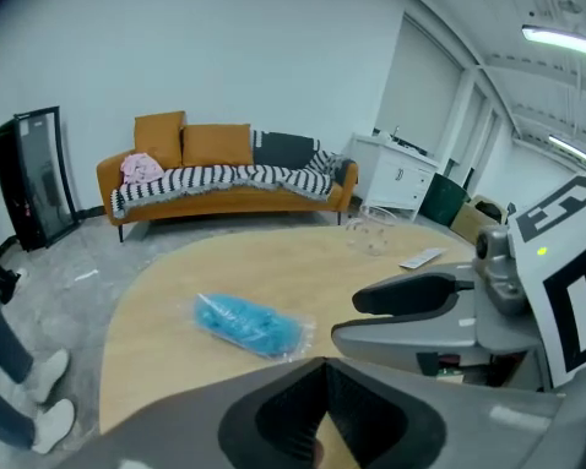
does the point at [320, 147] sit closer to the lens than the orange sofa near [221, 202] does no
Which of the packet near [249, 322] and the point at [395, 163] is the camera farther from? point at [395, 163]
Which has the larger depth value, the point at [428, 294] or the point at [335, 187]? point at [335, 187]
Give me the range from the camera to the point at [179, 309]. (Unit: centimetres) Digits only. 22.3
